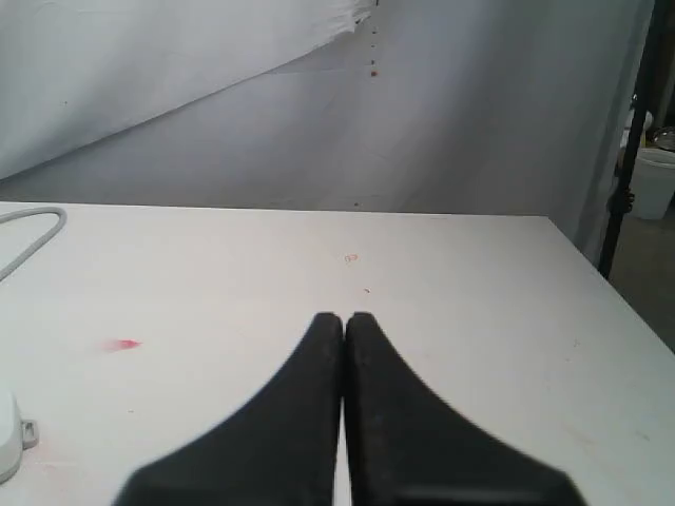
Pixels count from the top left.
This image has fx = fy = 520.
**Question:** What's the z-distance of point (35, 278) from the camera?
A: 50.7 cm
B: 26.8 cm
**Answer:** A: 50.7 cm

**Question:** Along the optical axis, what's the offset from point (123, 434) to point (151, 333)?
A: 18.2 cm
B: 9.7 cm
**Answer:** B: 9.7 cm

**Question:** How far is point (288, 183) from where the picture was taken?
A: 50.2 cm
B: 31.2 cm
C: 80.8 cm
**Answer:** C: 80.8 cm

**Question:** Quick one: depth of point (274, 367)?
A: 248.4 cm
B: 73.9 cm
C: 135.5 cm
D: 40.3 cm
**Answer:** D: 40.3 cm

